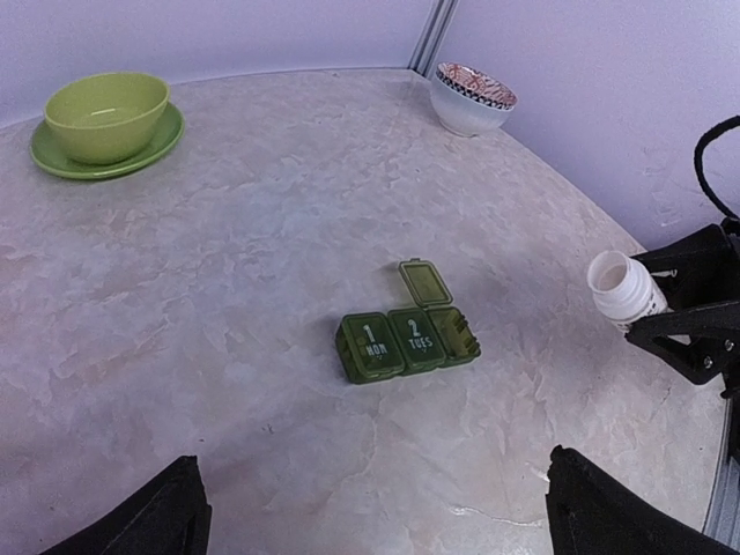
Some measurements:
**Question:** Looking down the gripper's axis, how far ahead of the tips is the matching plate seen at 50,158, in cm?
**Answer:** ~22.0 cm

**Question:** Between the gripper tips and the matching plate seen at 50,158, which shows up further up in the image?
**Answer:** the matching plate seen at 50,158

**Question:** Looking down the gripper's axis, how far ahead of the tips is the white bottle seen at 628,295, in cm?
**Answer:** ~8.8 cm

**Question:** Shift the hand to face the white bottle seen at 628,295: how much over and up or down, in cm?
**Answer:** 12.4 cm right / 0.4 cm up

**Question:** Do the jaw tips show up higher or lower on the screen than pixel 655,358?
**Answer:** lower

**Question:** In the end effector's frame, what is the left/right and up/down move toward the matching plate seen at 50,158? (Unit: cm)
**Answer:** 27.4 cm left / 6.3 cm up

